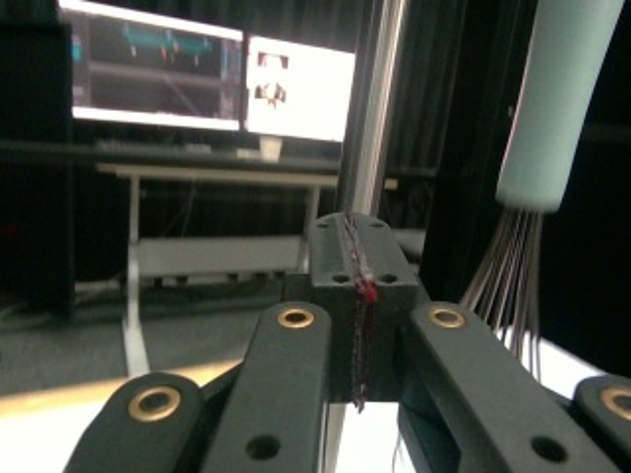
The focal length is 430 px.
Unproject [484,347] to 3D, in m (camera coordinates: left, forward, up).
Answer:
(-0.026, 0.066, -0.017)

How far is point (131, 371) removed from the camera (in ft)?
4.814

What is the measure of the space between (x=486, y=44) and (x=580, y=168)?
535 mm

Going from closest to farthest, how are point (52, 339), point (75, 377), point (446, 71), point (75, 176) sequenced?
point (75, 377)
point (52, 339)
point (75, 176)
point (446, 71)

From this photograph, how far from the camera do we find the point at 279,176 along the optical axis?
46.44 inches

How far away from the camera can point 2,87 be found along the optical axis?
4.652 ft

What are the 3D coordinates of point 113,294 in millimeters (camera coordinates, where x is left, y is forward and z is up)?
(969, 2024, -279)

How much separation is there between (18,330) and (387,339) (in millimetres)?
2049

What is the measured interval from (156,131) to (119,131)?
0.125 meters

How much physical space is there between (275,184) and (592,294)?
1332mm

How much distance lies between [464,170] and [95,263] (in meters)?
1.640

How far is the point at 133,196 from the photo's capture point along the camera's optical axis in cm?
150.2

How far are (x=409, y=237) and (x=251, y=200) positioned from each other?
75.7cm

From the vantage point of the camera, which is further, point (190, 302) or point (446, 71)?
point (446, 71)

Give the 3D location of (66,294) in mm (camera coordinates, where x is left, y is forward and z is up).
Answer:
(913, 1538, -213)

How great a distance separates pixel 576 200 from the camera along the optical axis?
1302mm

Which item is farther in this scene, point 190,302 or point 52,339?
point 190,302

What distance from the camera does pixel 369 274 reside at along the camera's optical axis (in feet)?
0.280

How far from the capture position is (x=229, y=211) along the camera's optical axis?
197.5 centimetres

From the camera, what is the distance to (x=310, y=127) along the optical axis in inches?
68.30

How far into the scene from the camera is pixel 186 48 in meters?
1.459

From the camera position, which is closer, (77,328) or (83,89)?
(83,89)

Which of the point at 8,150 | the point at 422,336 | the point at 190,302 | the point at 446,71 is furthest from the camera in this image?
the point at 446,71
